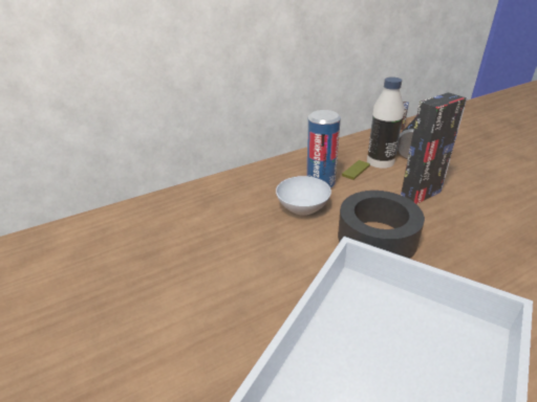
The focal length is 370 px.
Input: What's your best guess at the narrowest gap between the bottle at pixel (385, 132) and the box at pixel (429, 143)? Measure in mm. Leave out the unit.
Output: 81
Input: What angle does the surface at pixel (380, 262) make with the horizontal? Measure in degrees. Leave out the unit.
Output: 90
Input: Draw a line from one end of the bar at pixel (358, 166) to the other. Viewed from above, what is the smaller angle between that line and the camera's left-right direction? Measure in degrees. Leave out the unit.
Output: 50
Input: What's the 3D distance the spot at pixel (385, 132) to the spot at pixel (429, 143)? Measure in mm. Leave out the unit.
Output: 136
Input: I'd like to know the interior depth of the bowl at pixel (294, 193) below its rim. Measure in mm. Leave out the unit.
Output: 32
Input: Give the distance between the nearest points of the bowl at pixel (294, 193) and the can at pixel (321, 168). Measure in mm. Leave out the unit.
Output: 12
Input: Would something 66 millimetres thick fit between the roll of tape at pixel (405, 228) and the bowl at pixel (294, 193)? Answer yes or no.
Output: no
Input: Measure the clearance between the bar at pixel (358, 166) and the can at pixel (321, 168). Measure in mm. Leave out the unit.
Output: 23
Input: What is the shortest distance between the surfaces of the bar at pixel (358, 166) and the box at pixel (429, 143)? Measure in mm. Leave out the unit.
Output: 90
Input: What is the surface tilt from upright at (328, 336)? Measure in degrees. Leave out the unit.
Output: 90
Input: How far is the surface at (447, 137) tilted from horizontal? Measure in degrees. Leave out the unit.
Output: 90
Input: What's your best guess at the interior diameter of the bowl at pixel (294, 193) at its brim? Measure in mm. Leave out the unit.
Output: 86
